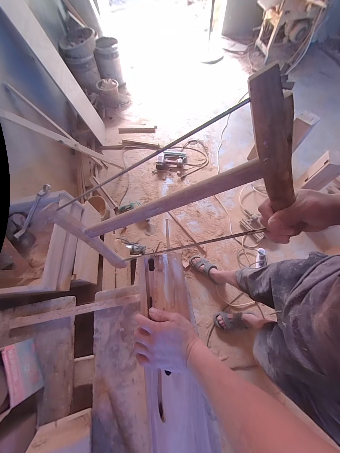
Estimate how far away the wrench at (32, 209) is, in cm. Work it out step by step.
Edge pixels: (48, 184), (16, 238)
True size across the line of sight ≈ 24.7 cm
Apparent size = √((48 − 16)² + (238 − 184)²) = 63 px
Focal length ≈ 170 px
Depth = focal length × true size / apparent size = 170 × 24.7 / 63 = 66.7 cm
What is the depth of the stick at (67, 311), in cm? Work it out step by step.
Edge pixels: (9, 325), (139, 297)
True size across the line of sight ≈ 40.5 cm
Apparent size = √((139 − 9)² + (325 − 297)²) = 133 px
Depth = focal length × true size / apparent size = 170 × 40.5 / 133 = 51.8 cm
